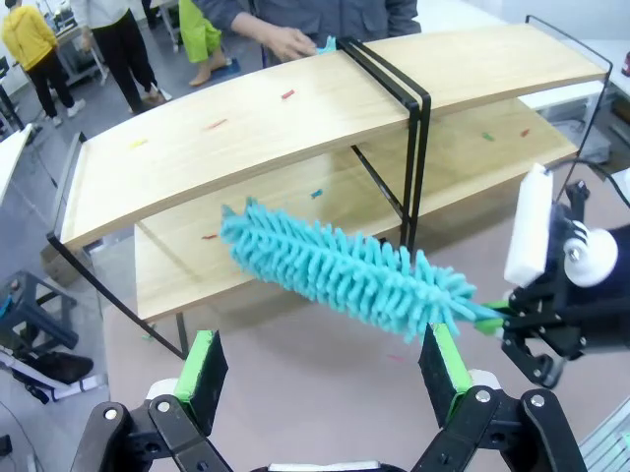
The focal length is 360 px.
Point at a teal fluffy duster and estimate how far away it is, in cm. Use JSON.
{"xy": [366, 279], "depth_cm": 31.7}
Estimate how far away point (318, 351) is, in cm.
56.5
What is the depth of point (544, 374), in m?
0.213
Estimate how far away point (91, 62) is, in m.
3.341
